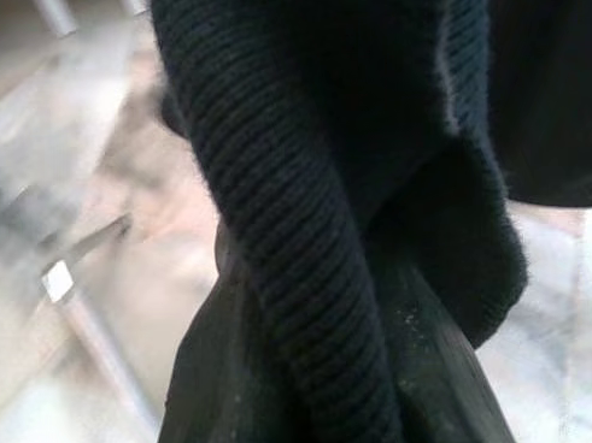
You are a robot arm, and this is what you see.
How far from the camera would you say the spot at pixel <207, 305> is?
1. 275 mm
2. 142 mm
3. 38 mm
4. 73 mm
4. 73 mm
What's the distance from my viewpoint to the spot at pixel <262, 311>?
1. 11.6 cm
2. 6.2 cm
2. 6.2 cm
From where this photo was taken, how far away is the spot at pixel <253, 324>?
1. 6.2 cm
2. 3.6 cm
1. 6.2 cm
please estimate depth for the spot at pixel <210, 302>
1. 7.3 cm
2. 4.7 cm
1. 7.3 cm
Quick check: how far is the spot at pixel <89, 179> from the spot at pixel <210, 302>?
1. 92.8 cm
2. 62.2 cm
1. 92.8 cm
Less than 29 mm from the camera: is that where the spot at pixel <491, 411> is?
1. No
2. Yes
1. No
